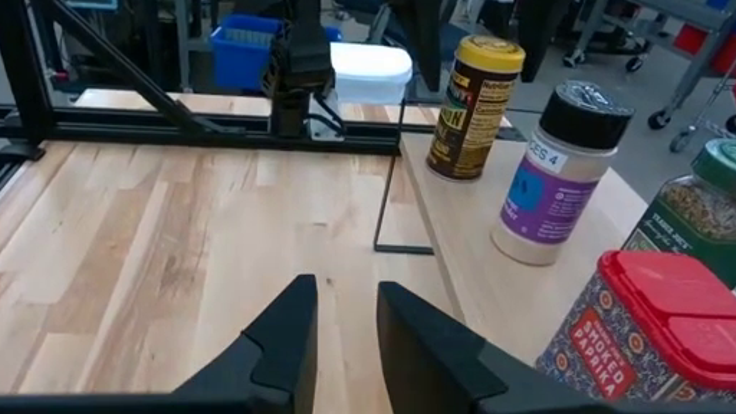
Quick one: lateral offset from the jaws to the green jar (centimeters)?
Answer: 19.1 centimetres to the right.
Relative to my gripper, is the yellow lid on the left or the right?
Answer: Right.
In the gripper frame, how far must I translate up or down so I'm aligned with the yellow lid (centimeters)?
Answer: 5.2 centimetres up.
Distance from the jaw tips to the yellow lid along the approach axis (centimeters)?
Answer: 25.7 centimetres.
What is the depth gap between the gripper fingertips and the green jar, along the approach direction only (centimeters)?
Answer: 12.4 centimetres.
